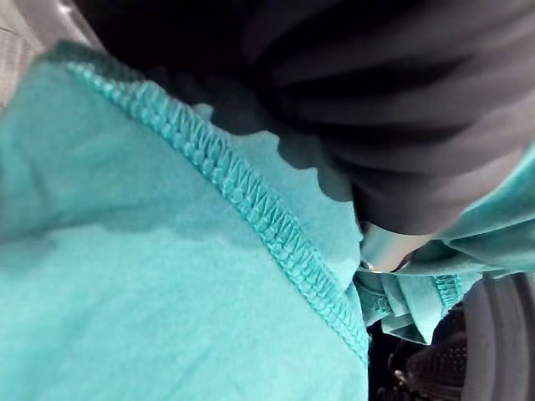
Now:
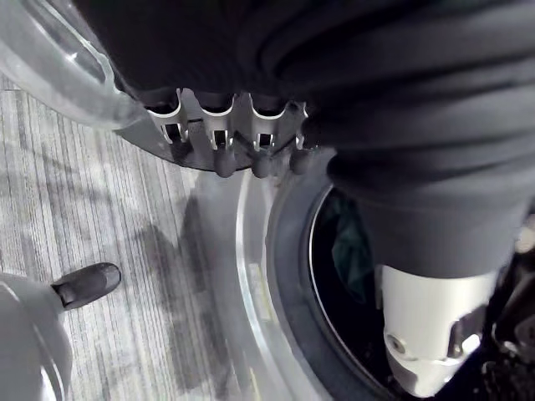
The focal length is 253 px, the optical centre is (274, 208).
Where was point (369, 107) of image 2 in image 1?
on the gripper
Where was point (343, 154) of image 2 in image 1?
on the gripper
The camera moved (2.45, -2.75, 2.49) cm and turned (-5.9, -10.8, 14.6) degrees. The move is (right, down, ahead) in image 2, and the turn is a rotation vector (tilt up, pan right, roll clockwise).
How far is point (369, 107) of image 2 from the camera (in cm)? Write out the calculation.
Same point in image 1: it moves with the camera, so can't triangulate
Depth by eye ≈ 5.1 cm
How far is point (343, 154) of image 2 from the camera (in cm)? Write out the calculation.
Same point in image 1: it moves with the camera, so can't triangulate
Depth by eye ≈ 6.5 cm
